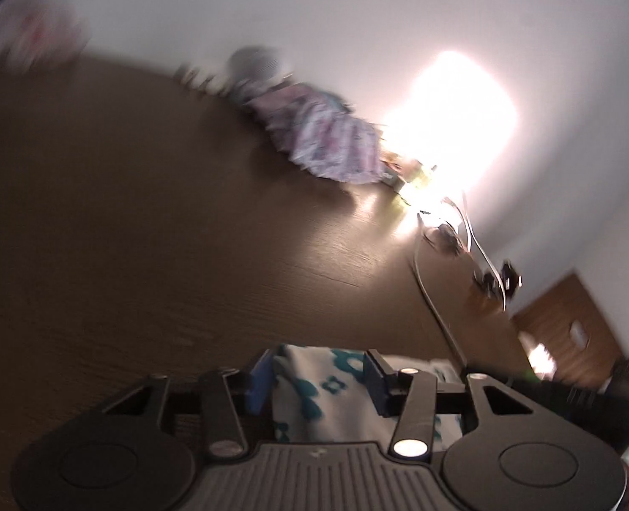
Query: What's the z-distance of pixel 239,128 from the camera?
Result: 48.2 cm
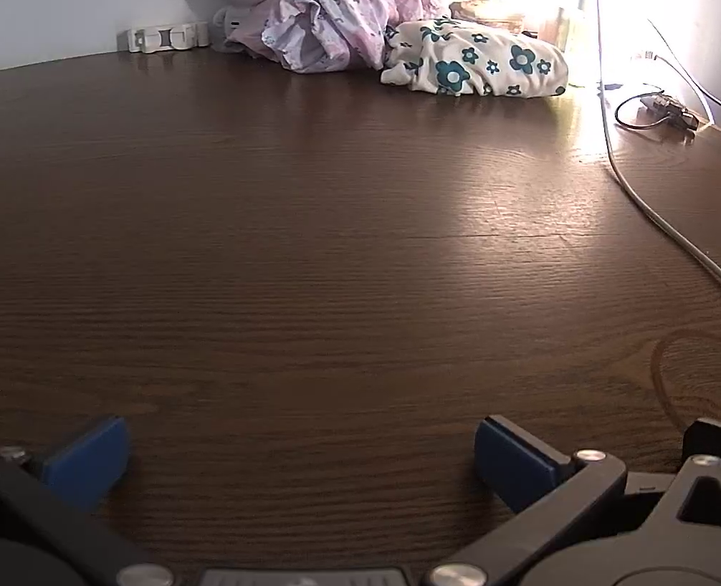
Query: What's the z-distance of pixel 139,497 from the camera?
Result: 14.1 cm
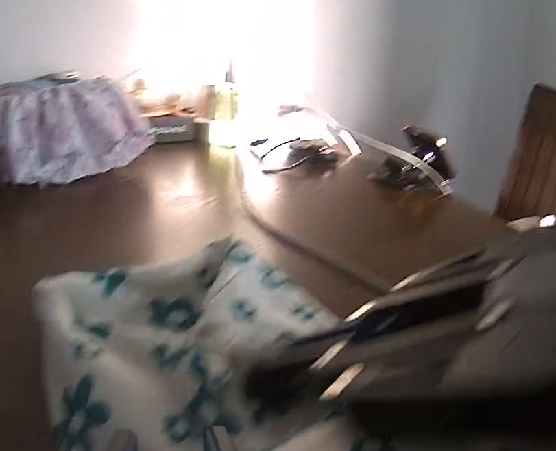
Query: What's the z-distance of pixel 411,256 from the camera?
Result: 42.7 cm
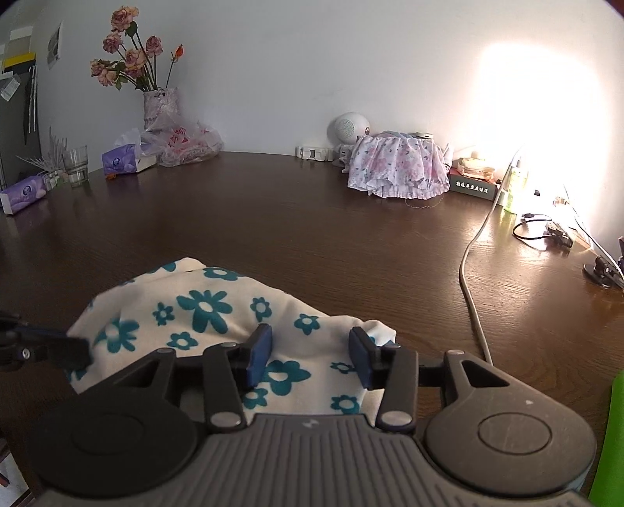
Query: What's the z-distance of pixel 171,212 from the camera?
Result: 42.0 cm
